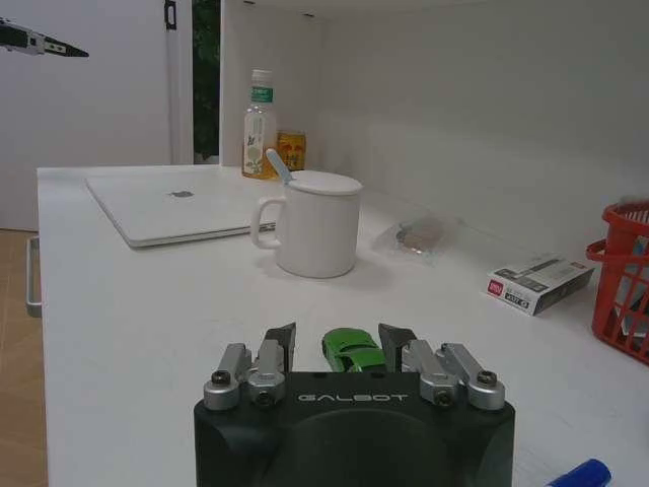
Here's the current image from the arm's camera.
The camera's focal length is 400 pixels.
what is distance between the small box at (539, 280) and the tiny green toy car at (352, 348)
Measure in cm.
25.6

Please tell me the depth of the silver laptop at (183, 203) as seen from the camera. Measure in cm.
56.4

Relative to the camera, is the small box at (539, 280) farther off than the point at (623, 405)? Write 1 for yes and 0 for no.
1

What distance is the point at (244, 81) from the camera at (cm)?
83.8

